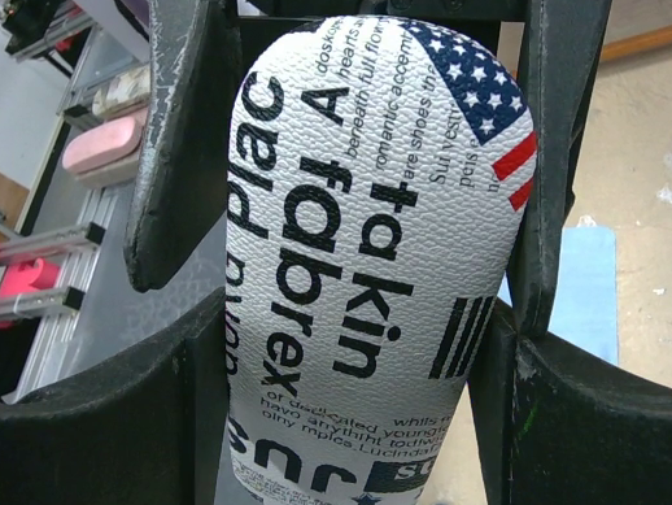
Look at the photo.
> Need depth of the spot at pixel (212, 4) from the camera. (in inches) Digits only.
4.9
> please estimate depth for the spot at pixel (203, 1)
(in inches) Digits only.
4.8
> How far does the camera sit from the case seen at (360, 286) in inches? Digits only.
4.1
